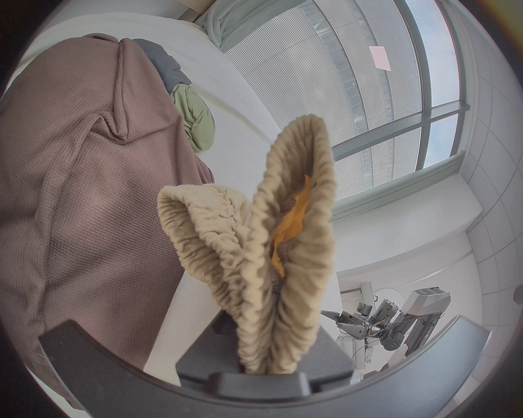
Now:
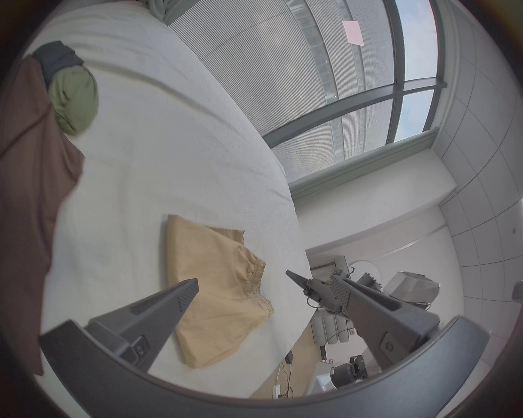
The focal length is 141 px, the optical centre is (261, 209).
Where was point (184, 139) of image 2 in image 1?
[262, 169]
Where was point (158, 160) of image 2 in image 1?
[253, 186]
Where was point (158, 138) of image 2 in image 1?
[249, 168]
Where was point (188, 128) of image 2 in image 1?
[262, 160]
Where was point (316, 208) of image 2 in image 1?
[345, 233]
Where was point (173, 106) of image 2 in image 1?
[251, 140]
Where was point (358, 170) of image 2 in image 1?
[387, 196]
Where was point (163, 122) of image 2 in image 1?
[249, 154]
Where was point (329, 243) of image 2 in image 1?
[357, 268]
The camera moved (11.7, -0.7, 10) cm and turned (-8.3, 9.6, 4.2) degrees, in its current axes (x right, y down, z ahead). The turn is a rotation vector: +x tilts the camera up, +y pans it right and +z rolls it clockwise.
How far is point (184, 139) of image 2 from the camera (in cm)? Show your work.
In image 1: (262, 169)
Lens distortion: too large to triangulate
Depth by eye ≈ 31.0 cm
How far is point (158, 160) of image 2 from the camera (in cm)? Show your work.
In image 1: (253, 186)
Lens distortion: too large to triangulate
Depth by eye ≈ 22.9 cm
